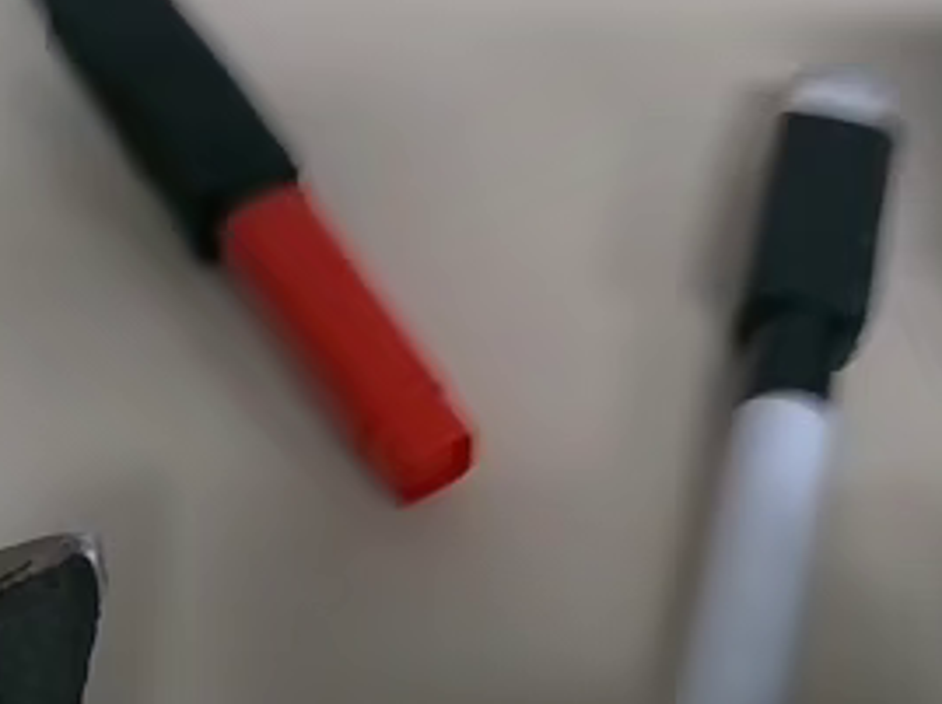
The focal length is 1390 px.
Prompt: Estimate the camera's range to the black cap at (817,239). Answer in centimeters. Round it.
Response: The black cap at (817,239) appears at a camera distance of 13 cm.

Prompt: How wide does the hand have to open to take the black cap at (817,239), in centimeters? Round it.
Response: The black cap at (817,239) is approximately 1 cm in width.

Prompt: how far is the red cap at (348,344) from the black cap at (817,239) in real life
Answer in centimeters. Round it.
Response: The Euclidean distance from the black cap at (817,239) to the red cap at (348,344) measures 5 cm.

